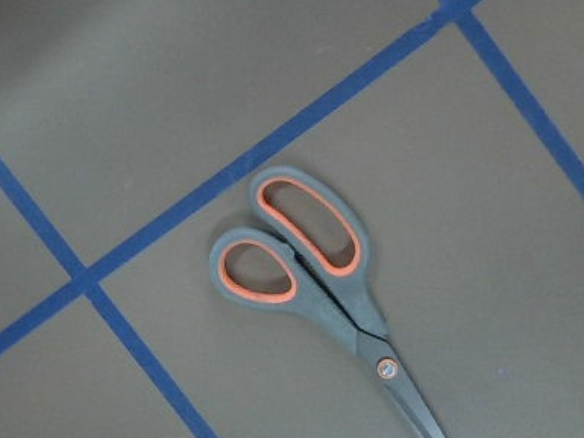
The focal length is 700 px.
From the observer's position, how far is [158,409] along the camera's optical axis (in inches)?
15.16

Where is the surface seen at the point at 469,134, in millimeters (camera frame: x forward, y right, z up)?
(358, 89, 43)

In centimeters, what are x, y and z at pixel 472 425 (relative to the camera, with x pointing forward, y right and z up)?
(37.9, 9.5, -10.9)

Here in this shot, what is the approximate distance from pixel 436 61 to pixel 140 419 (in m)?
0.247

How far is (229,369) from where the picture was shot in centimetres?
38.0

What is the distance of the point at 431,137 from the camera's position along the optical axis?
0.359 m

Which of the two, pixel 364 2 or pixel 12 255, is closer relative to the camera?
pixel 364 2

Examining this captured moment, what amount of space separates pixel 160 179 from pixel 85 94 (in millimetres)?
59

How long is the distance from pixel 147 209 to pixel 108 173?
0.093ft

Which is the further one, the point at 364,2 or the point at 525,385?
the point at 525,385

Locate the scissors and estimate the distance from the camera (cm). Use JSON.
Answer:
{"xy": [319, 287], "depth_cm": 36.4}

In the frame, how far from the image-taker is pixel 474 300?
1.213 feet

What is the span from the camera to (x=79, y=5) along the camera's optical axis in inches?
14.02

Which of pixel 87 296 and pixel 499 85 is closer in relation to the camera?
pixel 499 85

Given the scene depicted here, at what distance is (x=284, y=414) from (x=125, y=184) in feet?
0.494

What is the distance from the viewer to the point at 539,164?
35.9cm

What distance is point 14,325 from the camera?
0.381 meters

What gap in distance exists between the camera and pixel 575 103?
35.4 centimetres
